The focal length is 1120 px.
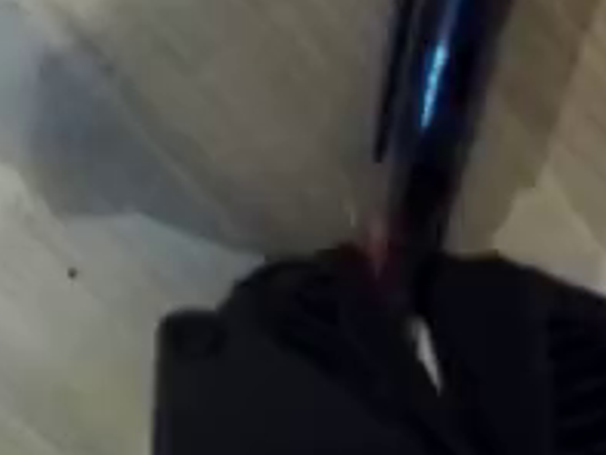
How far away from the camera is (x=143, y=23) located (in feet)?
0.555

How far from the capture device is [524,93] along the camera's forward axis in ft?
0.638

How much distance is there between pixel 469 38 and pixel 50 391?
10.3 centimetres

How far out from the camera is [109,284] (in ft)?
0.663

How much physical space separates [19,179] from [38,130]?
0.035 ft

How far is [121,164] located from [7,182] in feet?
0.064

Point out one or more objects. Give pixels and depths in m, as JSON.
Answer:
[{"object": "black pen", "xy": [450, 10], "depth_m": 0.189}]

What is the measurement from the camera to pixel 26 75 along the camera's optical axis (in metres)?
0.170

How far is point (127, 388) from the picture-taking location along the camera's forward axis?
22.1cm

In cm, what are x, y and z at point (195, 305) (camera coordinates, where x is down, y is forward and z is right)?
(1.5, 20.9, -2.0)

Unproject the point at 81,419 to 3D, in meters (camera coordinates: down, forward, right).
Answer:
(0.039, 0.224, -0.045)

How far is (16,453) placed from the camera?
22.7 centimetres

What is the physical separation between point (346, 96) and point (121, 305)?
58mm

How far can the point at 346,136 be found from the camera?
192 millimetres

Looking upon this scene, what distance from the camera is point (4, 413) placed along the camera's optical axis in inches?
8.61
